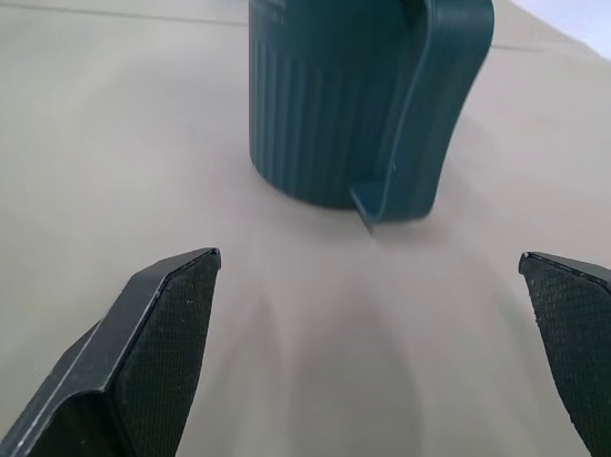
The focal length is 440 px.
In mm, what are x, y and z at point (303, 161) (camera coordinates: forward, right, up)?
(168, -1, 26)

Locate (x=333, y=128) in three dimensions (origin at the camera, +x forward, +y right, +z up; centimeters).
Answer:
(15.6, 1.0, 3.6)

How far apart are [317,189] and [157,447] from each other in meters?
0.122

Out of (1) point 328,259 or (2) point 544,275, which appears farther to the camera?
(1) point 328,259

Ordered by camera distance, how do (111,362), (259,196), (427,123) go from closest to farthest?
1. (111,362)
2. (427,123)
3. (259,196)

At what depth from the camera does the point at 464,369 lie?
0.124 metres

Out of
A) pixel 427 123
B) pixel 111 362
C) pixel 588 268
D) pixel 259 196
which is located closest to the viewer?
pixel 111 362

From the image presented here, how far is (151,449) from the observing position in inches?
2.54

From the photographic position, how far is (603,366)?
2.77 inches

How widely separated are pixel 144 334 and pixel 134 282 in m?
0.014

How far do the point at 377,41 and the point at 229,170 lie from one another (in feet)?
0.294

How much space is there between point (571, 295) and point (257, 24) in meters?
0.127

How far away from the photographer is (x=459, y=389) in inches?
4.69

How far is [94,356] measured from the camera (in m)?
0.060

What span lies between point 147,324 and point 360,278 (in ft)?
0.315

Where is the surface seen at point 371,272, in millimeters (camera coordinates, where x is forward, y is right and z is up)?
(155, 23, -16)

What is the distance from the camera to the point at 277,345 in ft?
0.416

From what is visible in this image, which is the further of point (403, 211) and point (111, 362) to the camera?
point (403, 211)

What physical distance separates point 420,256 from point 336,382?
0.209ft

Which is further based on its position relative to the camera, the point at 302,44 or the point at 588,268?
the point at 302,44

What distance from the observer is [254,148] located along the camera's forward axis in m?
0.185

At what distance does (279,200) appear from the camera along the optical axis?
0.609ft

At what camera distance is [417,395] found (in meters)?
0.118
